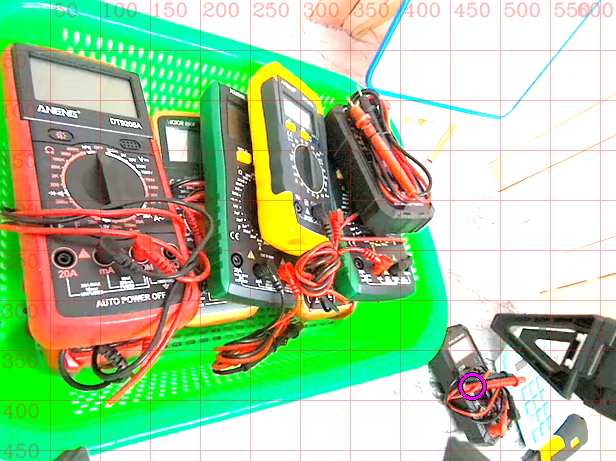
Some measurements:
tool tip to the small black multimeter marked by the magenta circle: 39 cm
